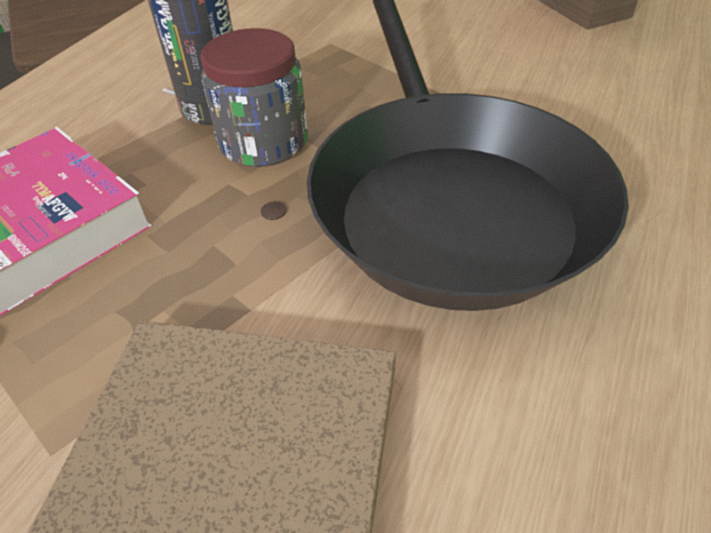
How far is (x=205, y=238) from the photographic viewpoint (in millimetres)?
468

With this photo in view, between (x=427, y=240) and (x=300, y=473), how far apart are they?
21.3 centimetres

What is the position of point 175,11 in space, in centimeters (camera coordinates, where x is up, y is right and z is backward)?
(21.7, -15.3, -49.1)

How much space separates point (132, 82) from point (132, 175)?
0.17 metres

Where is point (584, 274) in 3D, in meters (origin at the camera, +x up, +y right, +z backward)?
(-0.006, 0.171, -0.430)

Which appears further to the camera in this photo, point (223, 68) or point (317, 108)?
point (317, 108)

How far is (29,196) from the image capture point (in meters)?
0.46

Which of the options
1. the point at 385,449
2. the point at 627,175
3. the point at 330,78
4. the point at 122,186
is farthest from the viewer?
the point at 330,78

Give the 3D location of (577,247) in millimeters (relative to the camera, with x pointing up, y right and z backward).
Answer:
(14, 168, -438)

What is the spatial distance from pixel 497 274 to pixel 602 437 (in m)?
0.14

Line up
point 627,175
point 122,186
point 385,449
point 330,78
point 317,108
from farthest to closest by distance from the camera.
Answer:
point 330,78
point 317,108
point 627,175
point 122,186
point 385,449

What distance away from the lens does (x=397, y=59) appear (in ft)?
1.82

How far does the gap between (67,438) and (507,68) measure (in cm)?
55.3

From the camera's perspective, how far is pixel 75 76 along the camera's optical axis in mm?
655

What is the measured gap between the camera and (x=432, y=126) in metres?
0.53

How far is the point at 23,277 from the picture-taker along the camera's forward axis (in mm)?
419

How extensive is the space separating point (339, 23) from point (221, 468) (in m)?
0.59

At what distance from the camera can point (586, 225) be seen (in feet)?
1.46

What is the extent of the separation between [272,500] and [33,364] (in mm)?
204

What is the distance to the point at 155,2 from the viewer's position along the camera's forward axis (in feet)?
1.61

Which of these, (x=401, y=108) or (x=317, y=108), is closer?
(x=401, y=108)

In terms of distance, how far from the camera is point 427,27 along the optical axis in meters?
0.71
